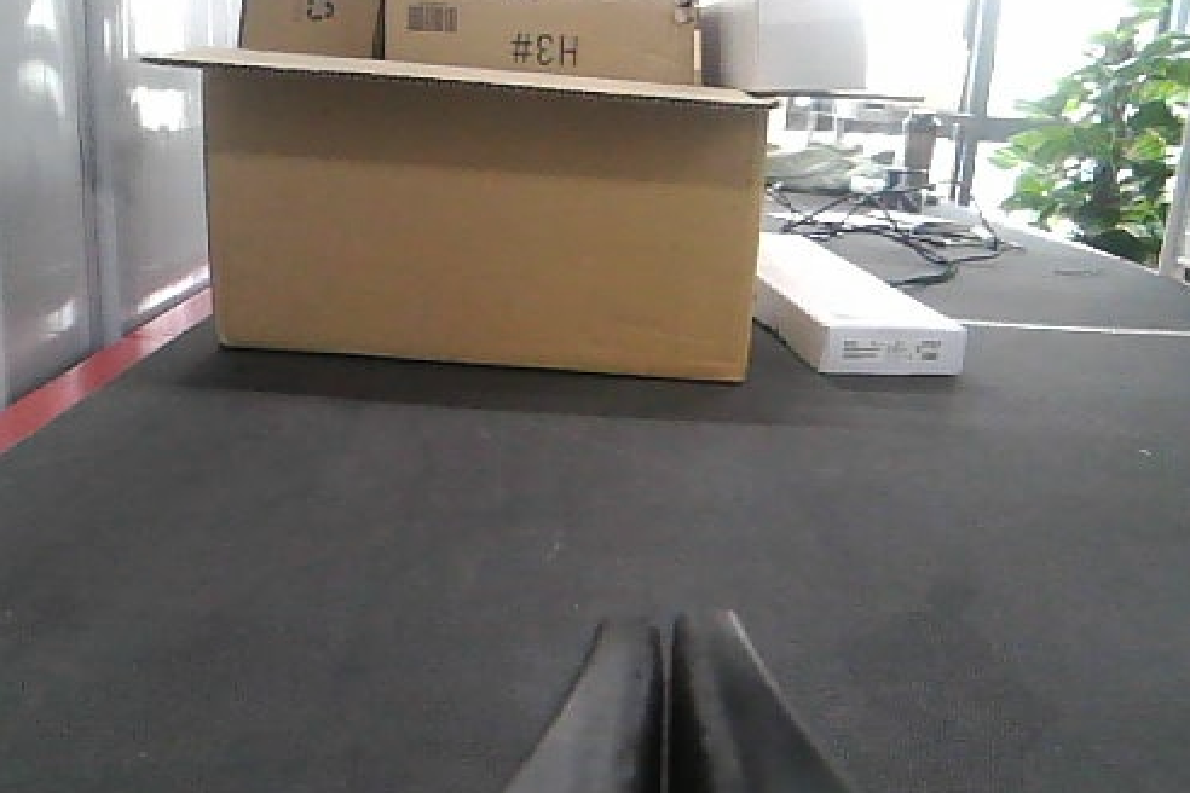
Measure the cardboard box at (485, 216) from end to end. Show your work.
Physical size ≈ 43.4 cm
Edges: (208, 196), (756, 237)
Size in pixels = sqrt((756 - 208)^2 + (237 - 196)^2) = 550 px
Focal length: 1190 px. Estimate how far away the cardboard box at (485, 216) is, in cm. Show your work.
Distance from the camera = focal length * physical size / size in pixels = 1190 * 43.4 / 550 = 93.9 cm
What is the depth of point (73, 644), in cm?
51.2
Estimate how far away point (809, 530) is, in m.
0.699
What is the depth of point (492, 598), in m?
0.582
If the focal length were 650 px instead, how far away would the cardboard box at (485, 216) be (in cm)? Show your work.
Distance from the camera = focal length * physical size / size in pixels = 650 * 43.4 / 550 = 51.3 cm
